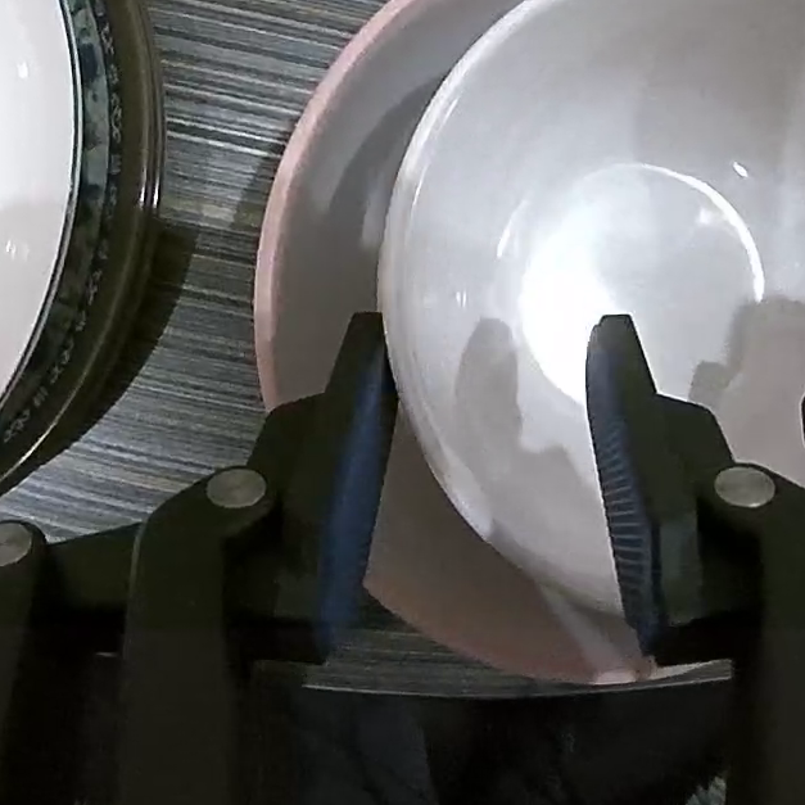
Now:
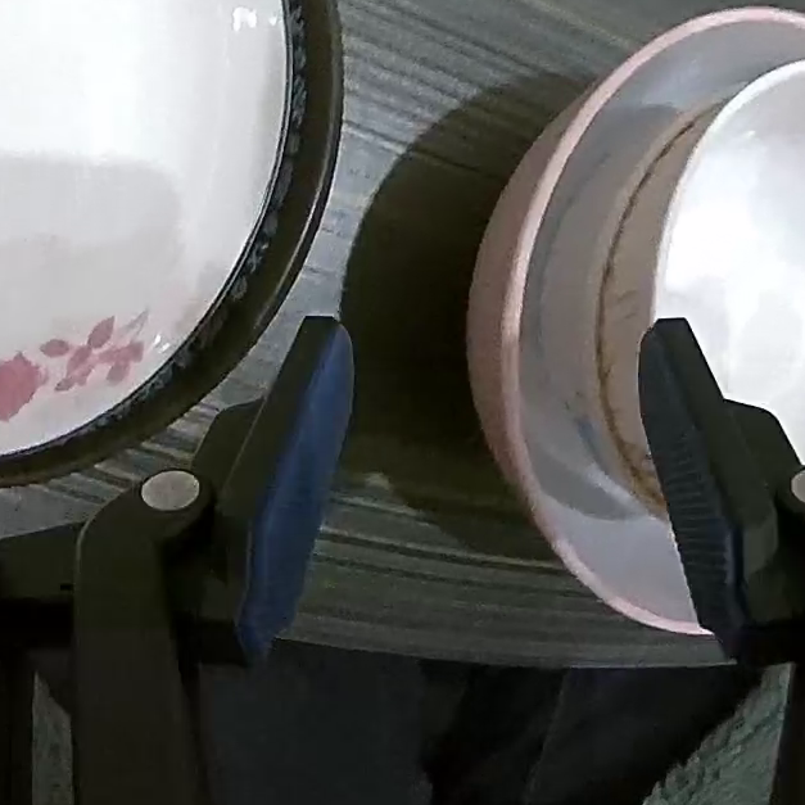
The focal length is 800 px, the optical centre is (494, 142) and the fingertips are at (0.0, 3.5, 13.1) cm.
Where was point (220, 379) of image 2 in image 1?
[104, 408]
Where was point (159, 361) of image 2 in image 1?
out of view
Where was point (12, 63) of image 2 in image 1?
out of view
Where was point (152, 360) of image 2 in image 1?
out of view
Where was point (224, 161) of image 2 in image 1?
[35, 194]
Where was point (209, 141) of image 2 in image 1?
[23, 177]
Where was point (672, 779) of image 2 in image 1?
out of view
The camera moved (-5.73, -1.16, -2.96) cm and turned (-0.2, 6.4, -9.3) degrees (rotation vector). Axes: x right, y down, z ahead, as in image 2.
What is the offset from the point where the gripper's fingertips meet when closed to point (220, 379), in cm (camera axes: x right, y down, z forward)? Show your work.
In image 1: (104, 408)
Lens distortion: too large to triangulate
Depth by eye ≈ 17.4 cm
Right of the camera ≈ -6.4 cm
Down from the camera ≈ 5.6 cm
From the fingertips = (right, down, depth) − fingertips = (-6.4, 5.6, 17.4) − (0.0, 3.5, 13.1) = (-6.4, 2.1, 4.3) cm
Would closing now pinch that exact spot? no
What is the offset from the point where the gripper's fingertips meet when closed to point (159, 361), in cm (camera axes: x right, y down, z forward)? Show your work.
In image 1: out of view, so can't triangulate
Depth by eye ≈ 16.1 cm
Right of the camera ≈ -7.4 cm
Down from the camera ≈ 4.8 cm
From the fingertips = (right, down, depth) − fingertips = (-7.4, 4.8, 16.1) − (0.0, 3.5, 13.1) = (-7.4, 1.3, 3.0) cm
Would closing now pinch that exact spot? no
